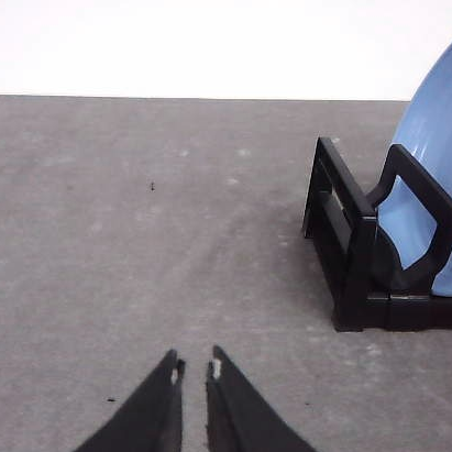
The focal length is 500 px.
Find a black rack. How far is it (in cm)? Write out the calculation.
Position in the image: (375, 294)
Edge pixels: (418, 328), (419, 162)
Apparent size = √((419 − 418)² + (328 − 162)²) = 166 px
Actual size ≈ 10.6 cm
Distance = focal length × actual size / apparent size = 500 × 10.6 / 166 = 31.9 cm
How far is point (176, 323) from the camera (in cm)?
30.8
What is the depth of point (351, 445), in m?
0.237
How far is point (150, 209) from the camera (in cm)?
43.5
